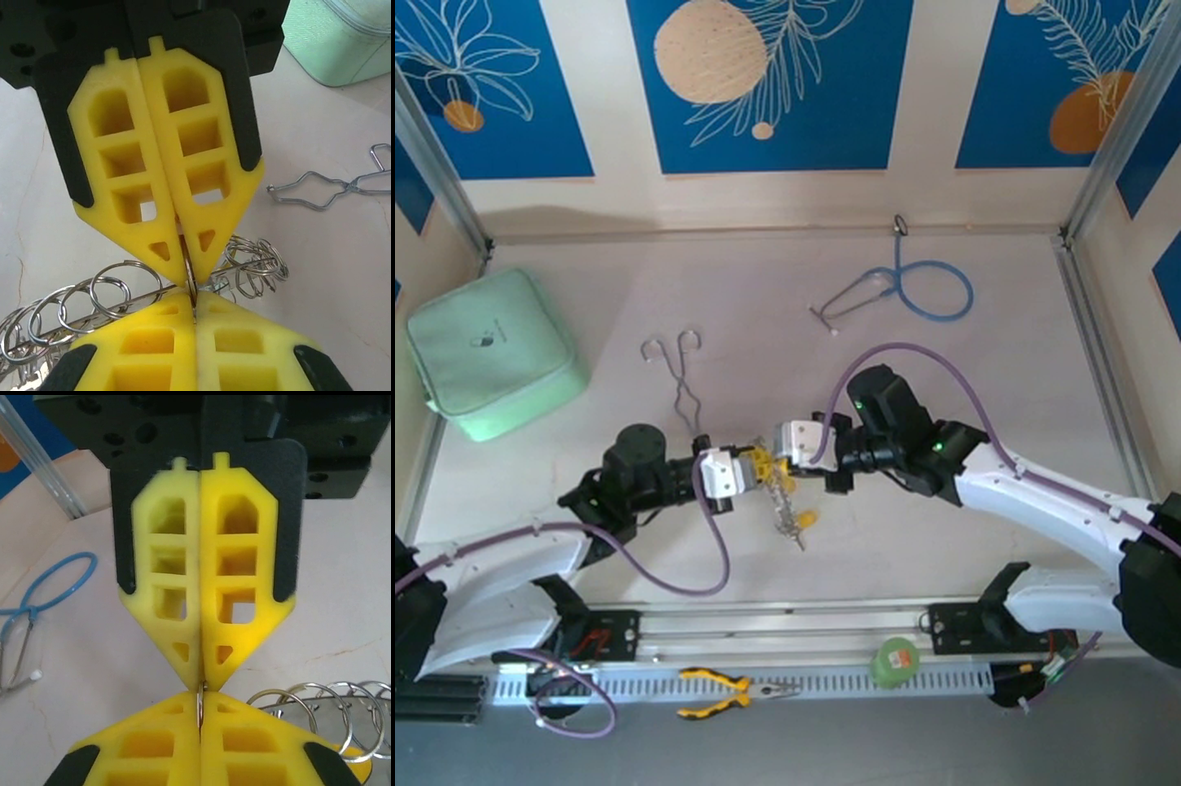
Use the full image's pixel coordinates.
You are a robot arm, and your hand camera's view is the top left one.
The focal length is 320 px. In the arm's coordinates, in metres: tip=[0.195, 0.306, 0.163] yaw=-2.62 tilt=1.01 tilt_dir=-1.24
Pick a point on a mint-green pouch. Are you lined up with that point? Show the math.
Mint-green pouch: pixel (355, 36)
Spot straight below the gripper: (127, 346)
Gap right in the image ≈ 0.216 m
Gap up in the image ≈ 0.328 m
Image right, in the arm's axes = (cos(yaw), sin(yaw)) = (cos(-2.62), sin(-2.62)) = (-0.867, -0.498)
Image up, in the arm's axes = (-sin(yaw), cos(yaw)) = (0.498, -0.867)
Move = gap right × image right + gap up × image up = 0.216 × (-0.867, -0.498) + 0.328 × (0.498, -0.867) = (-0.024, -0.392) m
Target = tip + move = (0.195, 0.306) + (-0.024, -0.392) = (0.171, -0.086) m
Distance to move = √((-0.024)² + (-0.392)²) = 0.393 m
Lined up (within 0.02 m)? 0.393 ≥ 0.02, so no
